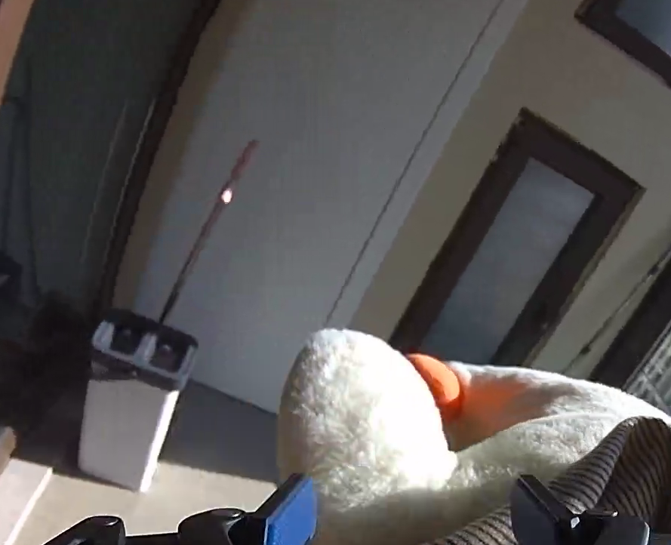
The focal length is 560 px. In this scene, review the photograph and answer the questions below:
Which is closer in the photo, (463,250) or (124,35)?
(124,35)

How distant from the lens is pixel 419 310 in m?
1.682

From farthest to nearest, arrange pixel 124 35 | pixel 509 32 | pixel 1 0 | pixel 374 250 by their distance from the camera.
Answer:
pixel 374 250
pixel 509 32
pixel 124 35
pixel 1 0

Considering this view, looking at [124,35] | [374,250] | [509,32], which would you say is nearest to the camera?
[124,35]

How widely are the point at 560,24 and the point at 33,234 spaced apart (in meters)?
1.409

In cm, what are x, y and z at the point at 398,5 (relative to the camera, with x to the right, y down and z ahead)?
(14.0, -68.5, 132.4)

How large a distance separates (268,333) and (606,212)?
1077 millimetres

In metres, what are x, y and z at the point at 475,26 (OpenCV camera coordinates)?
(0.341, -0.648, 1.341)

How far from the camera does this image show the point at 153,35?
1.236m

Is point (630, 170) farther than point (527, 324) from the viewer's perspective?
No

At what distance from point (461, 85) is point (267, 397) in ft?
3.603

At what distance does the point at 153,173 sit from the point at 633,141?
53.31 inches

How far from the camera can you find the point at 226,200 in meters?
1.516

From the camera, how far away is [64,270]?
1355 mm

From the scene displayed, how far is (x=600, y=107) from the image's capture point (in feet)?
4.640

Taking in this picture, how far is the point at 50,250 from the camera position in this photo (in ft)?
4.157

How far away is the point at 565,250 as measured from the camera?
1587mm

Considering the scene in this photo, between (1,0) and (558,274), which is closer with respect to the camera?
(1,0)

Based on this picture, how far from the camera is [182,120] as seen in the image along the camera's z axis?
144.7 centimetres

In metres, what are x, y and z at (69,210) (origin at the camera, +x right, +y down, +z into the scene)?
(-0.655, -0.168, 1.275)

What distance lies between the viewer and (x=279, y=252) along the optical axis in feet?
5.244

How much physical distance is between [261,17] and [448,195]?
0.703 m

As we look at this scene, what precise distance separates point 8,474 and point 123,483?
12.05 inches
